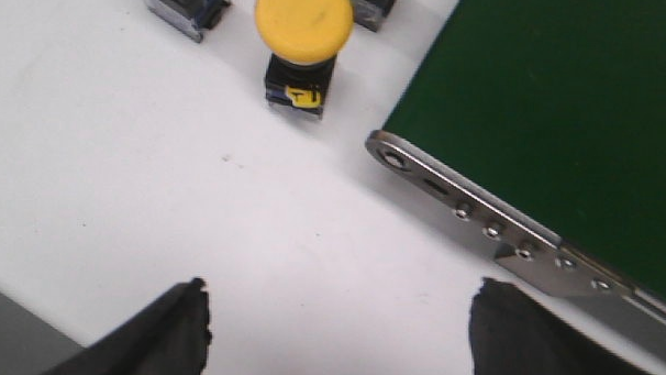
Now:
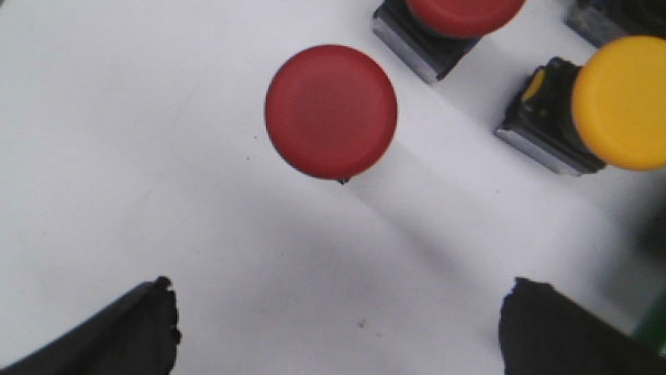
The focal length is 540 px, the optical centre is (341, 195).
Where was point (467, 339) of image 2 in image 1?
[319, 167]
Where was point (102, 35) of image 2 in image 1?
out of view
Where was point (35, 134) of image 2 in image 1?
out of view
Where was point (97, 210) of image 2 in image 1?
out of view
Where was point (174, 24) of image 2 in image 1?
out of view
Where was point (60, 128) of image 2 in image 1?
out of view
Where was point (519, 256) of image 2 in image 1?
[355, 98]
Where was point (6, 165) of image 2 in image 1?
out of view
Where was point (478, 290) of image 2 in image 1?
[325, 127]
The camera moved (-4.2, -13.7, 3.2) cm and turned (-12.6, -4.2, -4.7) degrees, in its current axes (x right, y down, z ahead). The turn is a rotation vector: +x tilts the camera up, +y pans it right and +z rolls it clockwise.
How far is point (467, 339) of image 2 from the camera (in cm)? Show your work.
Same point in image 1: (319, 167)
Lens distortion: small
Corrected for the turn = (319, 167) rotated by (12.6, 4.2, 4.7) degrees = (366, 45)
Shift in y = 45 - 339 = -294 px
Pixels from centre = 45 - 195 = -150 px
Depth = (focal length * move down - pixels from centre * move ahead) / shift = (540 * (-13.7) - (-150) * 3.2) / (-294) = (-7398 - (-480)) / (-294) = -6918 / (-294) = 23.5 cm
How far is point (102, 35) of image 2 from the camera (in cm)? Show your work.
Same point in image 1: out of view, so can't triangulate
Depth: about 22.7 cm
